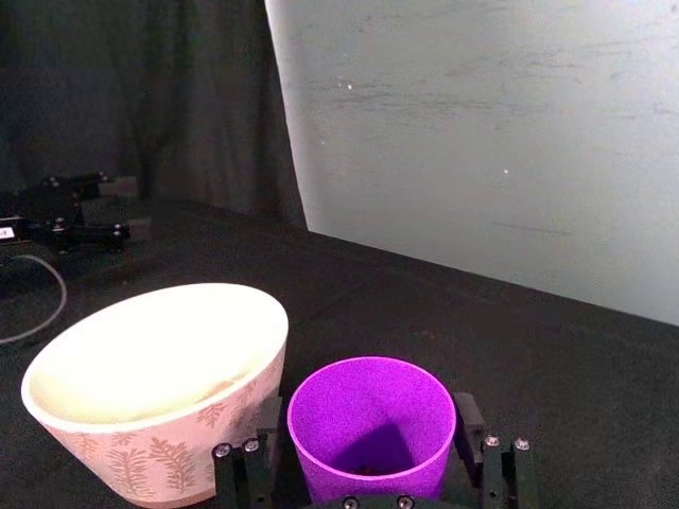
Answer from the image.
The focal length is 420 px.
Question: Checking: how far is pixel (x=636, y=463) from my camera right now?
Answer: 22.6 centimetres.

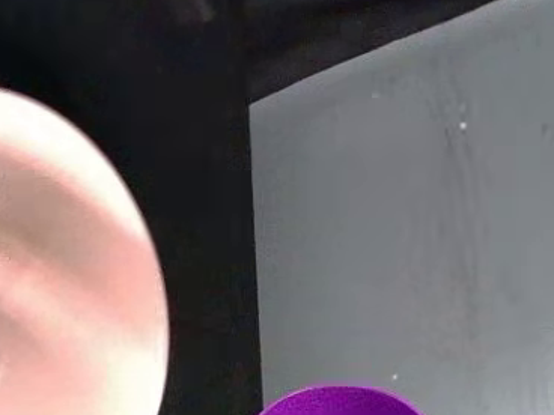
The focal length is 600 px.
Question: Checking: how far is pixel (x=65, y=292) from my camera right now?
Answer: 24.6 centimetres.

